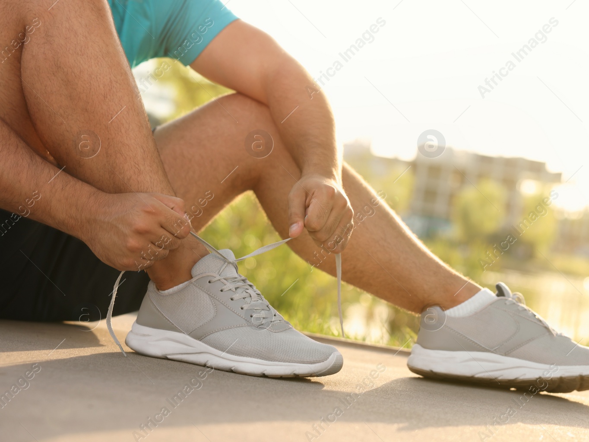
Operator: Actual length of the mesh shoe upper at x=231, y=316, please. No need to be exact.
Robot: about 244 mm
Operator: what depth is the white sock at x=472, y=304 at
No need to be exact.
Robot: about 1039 mm
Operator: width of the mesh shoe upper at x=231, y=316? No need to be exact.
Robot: about 96 mm
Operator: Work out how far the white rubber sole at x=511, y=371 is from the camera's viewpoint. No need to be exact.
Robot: about 1003 mm
